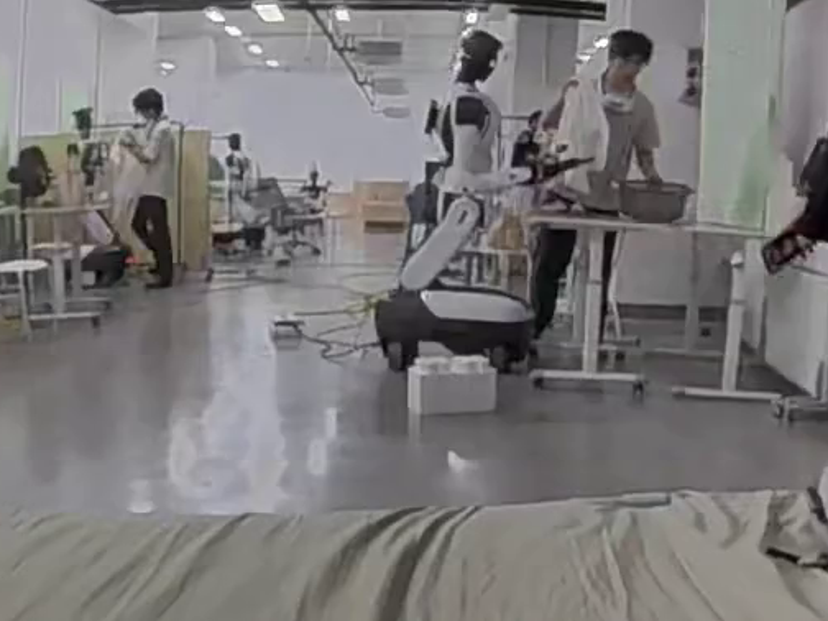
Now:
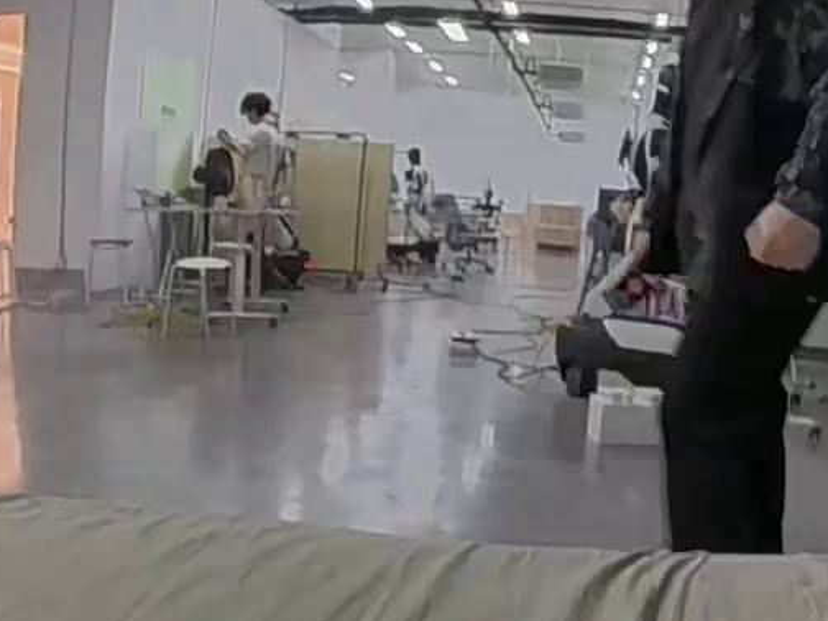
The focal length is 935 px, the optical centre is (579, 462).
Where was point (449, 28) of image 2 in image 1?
[265, 10]
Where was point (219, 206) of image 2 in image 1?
[36, 206]
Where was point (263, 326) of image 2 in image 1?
[87, 325]
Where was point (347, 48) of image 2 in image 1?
[165, 36]
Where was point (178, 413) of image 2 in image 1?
[11, 421]
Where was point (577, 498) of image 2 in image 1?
[404, 470]
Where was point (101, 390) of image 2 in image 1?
out of view
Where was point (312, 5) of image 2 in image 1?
out of view
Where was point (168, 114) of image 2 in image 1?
out of view
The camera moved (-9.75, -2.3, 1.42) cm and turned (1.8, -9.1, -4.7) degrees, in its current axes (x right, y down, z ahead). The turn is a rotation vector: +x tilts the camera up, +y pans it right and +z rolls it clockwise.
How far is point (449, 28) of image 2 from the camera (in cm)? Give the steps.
Same point in image 1: (265, 10)
Lens distortion: too large to triangulate
Estimated depth: about 662.1 cm
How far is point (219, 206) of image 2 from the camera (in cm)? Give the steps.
Same point in image 1: (36, 206)
Lens distortion: too large to triangulate
Estimated depth: about 574.3 cm
